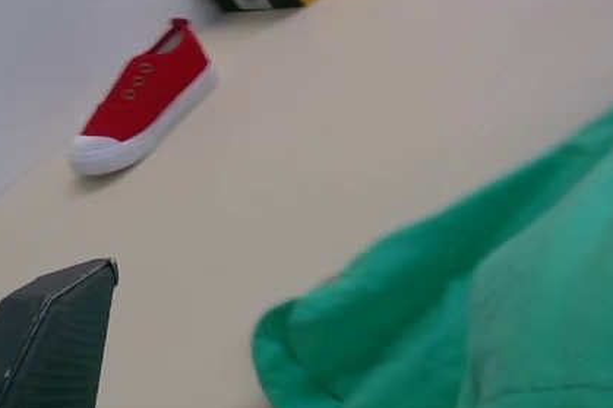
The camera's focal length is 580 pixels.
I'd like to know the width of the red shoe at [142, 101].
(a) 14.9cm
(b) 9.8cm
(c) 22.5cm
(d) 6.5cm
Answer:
d
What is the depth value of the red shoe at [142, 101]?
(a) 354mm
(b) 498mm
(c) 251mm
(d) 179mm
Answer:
b
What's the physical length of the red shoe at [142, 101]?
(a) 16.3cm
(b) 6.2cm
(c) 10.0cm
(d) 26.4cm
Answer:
a
